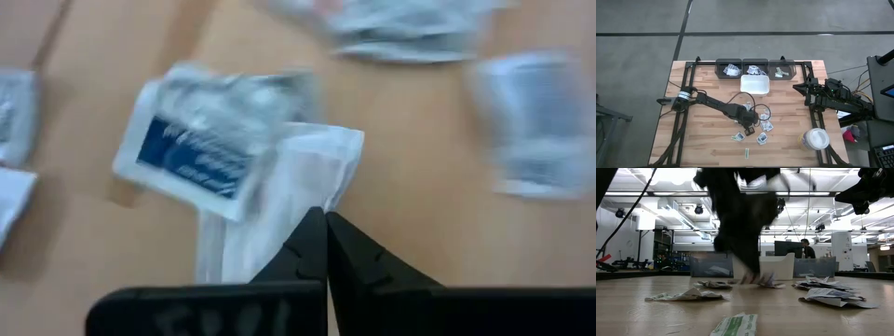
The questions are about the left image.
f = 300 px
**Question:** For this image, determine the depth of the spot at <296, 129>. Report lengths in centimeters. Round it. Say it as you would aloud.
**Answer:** twelve centimetres

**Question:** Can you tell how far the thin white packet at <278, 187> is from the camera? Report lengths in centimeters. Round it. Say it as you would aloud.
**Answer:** twelve centimetres

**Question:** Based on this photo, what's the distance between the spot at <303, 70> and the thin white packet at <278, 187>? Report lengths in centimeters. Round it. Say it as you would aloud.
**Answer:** five centimetres

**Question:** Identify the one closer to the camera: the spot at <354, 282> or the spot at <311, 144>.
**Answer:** the spot at <354, 282>

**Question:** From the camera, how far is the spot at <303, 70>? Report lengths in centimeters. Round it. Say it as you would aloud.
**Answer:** thirteen centimetres

